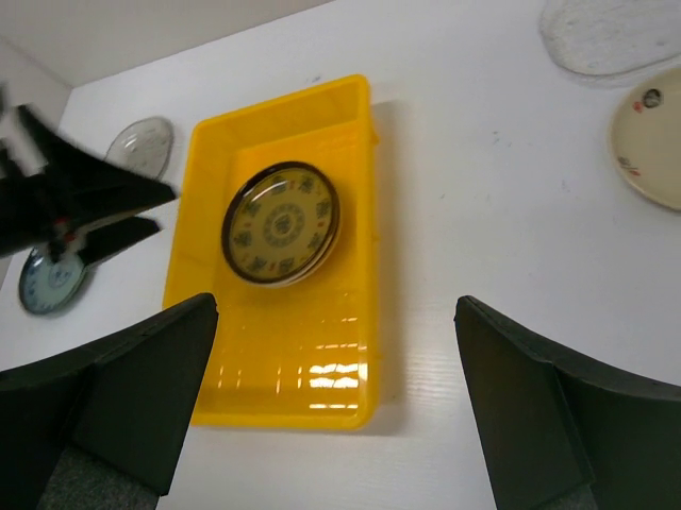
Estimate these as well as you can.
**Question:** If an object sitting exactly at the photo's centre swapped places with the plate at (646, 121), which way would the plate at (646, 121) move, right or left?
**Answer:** left

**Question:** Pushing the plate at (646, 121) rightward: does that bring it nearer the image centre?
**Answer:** no

